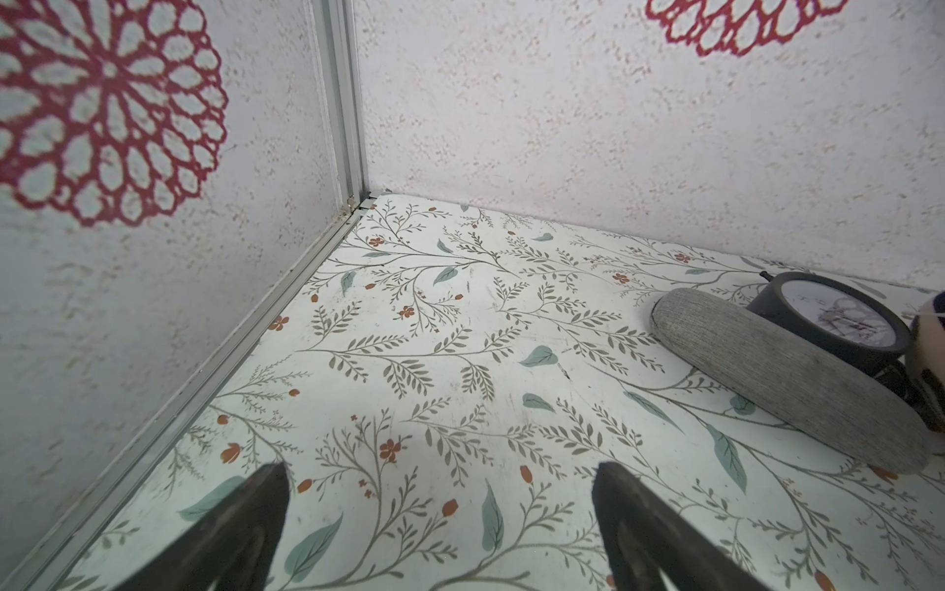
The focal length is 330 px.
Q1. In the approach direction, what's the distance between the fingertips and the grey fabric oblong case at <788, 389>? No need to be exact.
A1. The approach-axis offset between the TCP and the grey fabric oblong case at <788, 389> is 11 centimetres.

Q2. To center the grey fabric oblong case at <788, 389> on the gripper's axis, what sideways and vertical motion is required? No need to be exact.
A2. The alignment correction needed for the grey fabric oblong case at <788, 389> in the gripper frame is 23 centimetres right and 7 centimetres down.

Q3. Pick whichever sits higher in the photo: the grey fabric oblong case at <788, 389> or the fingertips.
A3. In the photo, the grey fabric oblong case at <788, 389> appears higher than the fingertips.

